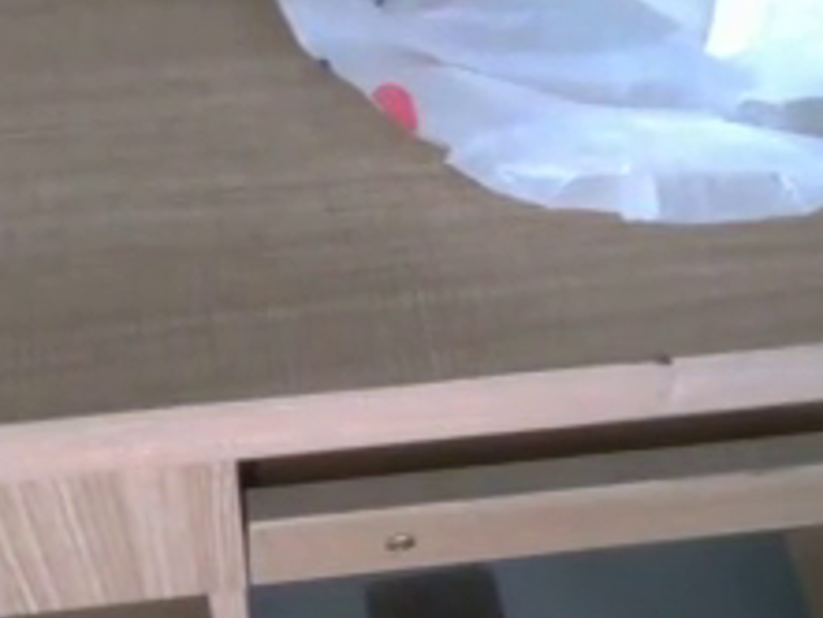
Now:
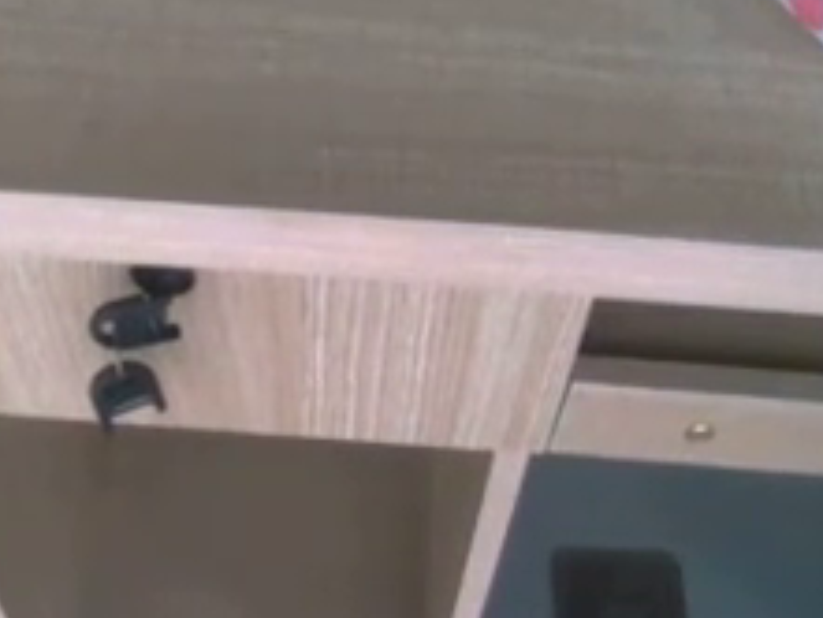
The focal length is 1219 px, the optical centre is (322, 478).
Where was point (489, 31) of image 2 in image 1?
[65, 182]
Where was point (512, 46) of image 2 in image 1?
[91, 196]
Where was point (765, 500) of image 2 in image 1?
hidden
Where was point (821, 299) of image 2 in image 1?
[460, 422]
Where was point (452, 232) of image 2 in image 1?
[37, 431]
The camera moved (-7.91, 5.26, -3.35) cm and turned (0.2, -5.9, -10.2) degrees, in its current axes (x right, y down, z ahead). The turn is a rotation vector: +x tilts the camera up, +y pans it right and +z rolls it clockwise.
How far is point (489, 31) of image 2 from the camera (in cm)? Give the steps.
Same point in image 1: (65, 182)
Lens distortion: small
Corrected for the turn = (65, 182) rotated by (-0.2, 5.9, 10.2) degrees = (248, 161)
Disparity in x = 248 - 489 = -241 px
Pixels from centre = 248 - 322 = -74 px
Depth = (focal length * move right - pixels from centre * move ahead) / disparity = (1219 * (-7.91) - (-74) * (-3.35)) / (-241) = (-9642.29 - 247.9) / (-241) = -9890.19 / (-241) = 41.0 cm
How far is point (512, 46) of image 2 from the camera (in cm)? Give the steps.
Same point in image 1: (91, 196)
Lens distortion: small
Corrected for the turn = (91, 196) rotated by (-0.2, 5.9, 10.2) degrees = (271, 179)
Disparity in x = 271 - 512 = -241 px
Pixels from centre = 271 - 322 = -51 px
Depth = (focal length * move right - pixels from centre * move ahead) / disparity = (1219 * (-7.91) - (-51) * (-3.35)) / (-241) = (-9642.29 - 170.85) / (-241) = -9813.14 / (-241) = 40.7 cm
